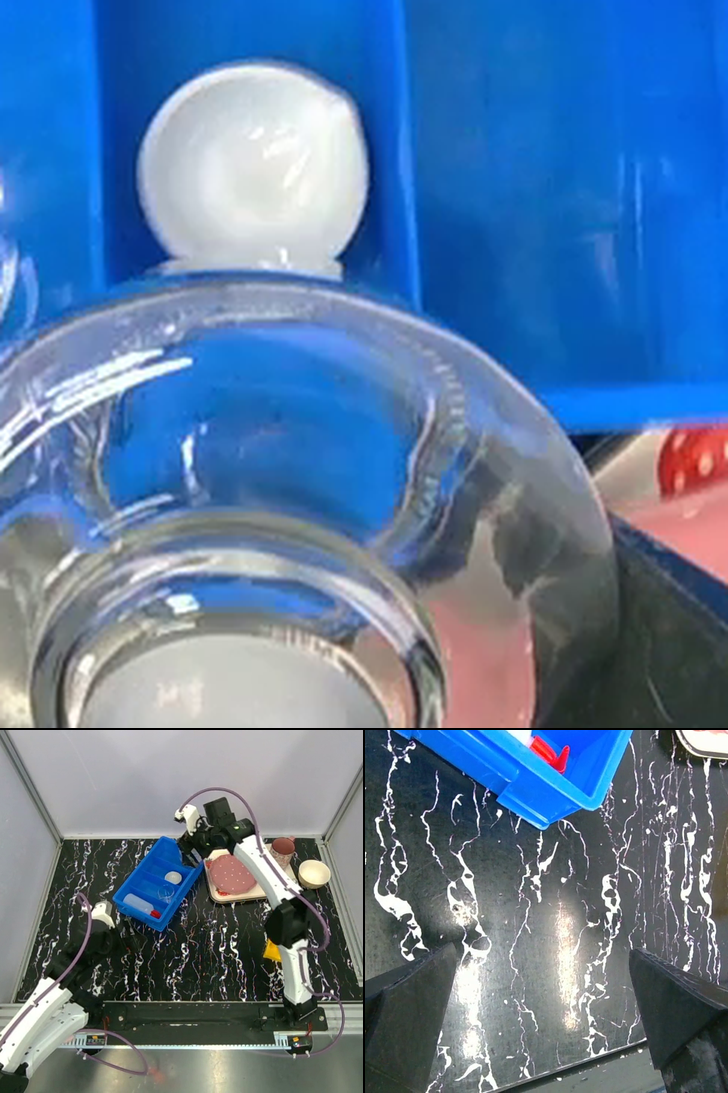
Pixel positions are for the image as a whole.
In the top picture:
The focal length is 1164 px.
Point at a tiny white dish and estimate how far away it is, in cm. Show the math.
Location: (252, 166)
Edge pixels: (141, 160), (368, 174)
Apparent size = sqrt((368 - 141)**2 + (174 - 160)**2) = 227 px
Physical size ~ 6.7 cm
Distance from the camera = focal length * physical size / apparent size = 1164 * 6.7 / 227 = 34.4 cm
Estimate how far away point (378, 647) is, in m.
0.110
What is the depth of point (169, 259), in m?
0.349
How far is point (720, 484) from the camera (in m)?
0.344
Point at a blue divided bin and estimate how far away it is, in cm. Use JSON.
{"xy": [578, 43], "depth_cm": 36.5}
